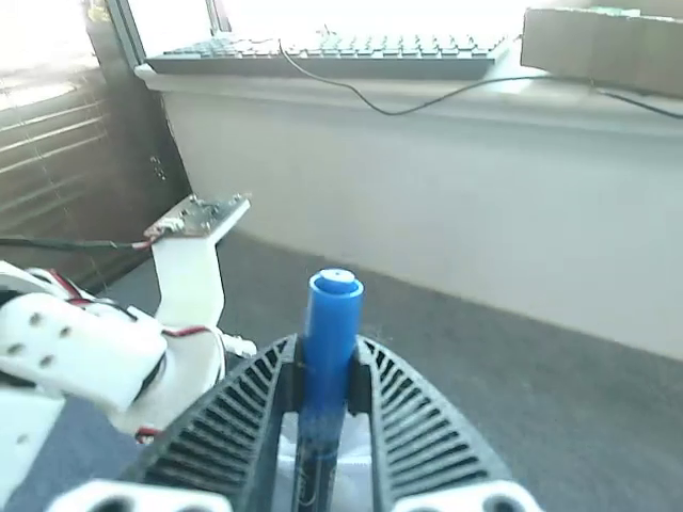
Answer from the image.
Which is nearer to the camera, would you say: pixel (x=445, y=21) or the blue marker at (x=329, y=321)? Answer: blue marker at (x=329, y=321)
